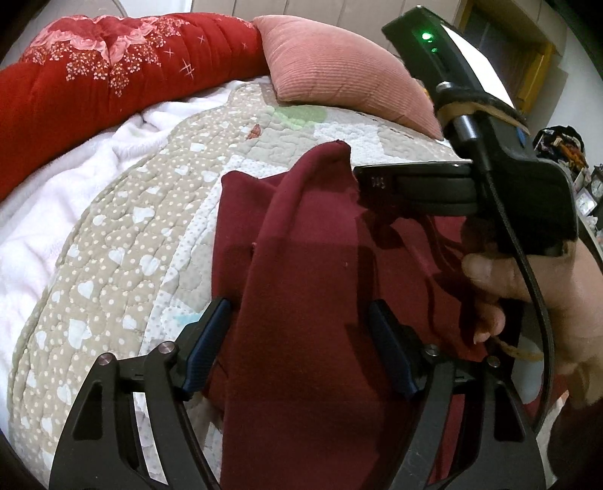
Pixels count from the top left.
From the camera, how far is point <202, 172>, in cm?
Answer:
18.4
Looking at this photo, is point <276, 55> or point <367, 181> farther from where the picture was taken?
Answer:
point <276, 55>
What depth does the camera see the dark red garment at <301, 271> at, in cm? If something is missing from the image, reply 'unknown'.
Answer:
11.3
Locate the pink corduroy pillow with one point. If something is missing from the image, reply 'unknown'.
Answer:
<339, 71>
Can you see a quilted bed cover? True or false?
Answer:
true
